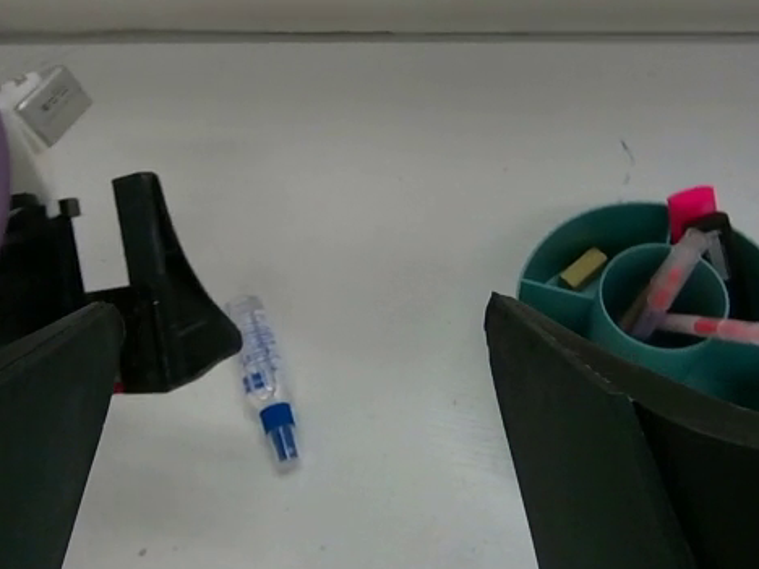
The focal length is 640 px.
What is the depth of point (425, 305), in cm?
48.8
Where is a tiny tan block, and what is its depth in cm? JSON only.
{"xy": [583, 268], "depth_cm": 41.7}
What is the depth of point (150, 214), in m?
0.289
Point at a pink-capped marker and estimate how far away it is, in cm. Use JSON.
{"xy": [691, 208], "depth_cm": 35.6}
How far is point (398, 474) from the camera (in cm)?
43.1
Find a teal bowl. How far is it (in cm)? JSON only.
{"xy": [565, 308], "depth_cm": 37.6}
